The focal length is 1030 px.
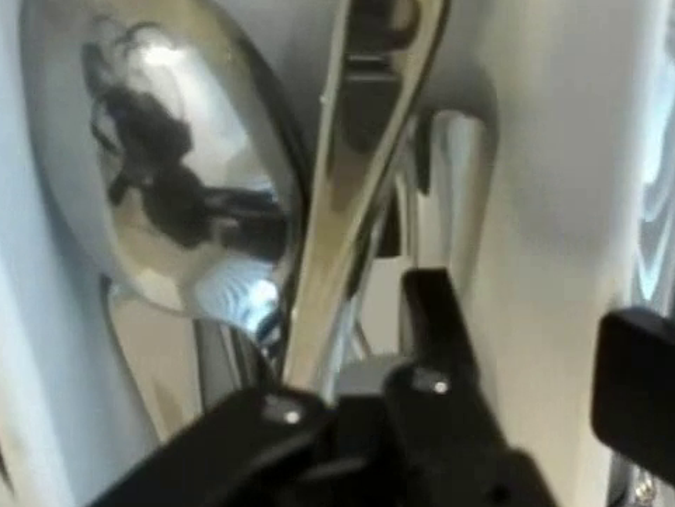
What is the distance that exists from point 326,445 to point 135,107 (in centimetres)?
6.7

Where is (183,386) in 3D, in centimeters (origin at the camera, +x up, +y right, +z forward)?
(-2.5, -2.9, 19.4)

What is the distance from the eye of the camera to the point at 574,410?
0.555 feet

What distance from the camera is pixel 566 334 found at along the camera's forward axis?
167mm

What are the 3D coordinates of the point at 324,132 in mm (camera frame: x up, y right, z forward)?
(19, -2, 162)

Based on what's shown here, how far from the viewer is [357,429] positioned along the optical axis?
124 mm

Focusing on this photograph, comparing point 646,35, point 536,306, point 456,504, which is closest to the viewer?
point 456,504

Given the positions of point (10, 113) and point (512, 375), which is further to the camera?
point (512, 375)

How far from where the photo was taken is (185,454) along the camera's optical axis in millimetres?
113

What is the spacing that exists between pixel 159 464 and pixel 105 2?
7.4 centimetres

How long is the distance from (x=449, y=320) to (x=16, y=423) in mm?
68

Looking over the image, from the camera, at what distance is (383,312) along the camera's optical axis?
19.1 cm

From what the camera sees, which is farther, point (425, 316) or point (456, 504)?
point (425, 316)

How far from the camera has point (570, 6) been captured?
0.499ft

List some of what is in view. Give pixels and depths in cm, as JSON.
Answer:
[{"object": "shiny spoon bowl", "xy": [173, 159], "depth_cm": 16.2}, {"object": "white divider", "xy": [626, 134], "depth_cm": 14.9}, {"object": "slim handle", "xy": [368, 91], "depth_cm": 15.8}]

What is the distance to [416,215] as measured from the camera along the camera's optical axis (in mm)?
180

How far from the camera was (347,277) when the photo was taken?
0.569ft

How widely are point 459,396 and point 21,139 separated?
0.078 metres
